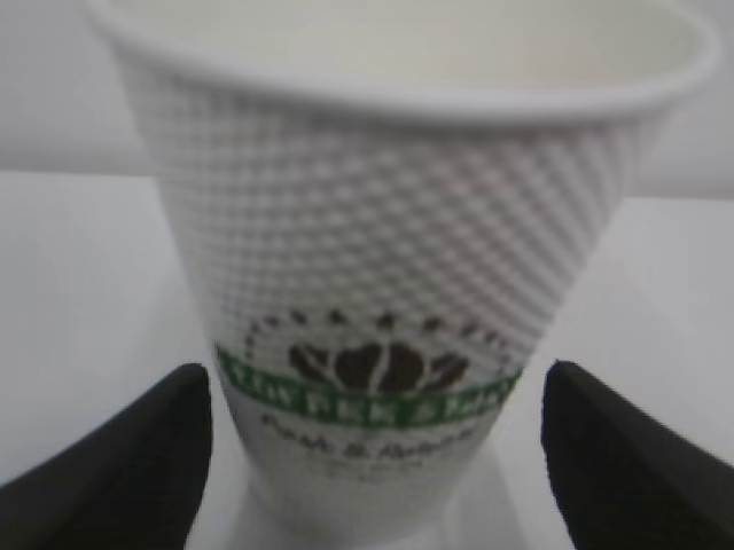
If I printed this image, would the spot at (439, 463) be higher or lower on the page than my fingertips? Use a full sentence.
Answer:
The spot at (439, 463) is lower in the image.
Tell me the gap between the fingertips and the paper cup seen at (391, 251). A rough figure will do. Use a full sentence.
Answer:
The Euclidean distance from the gripper fingertips to the paper cup seen at (391, 251) is 6 cm.
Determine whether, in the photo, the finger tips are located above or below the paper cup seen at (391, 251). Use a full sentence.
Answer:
In the photo, the finger tips are below the paper cup seen at (391, 251).
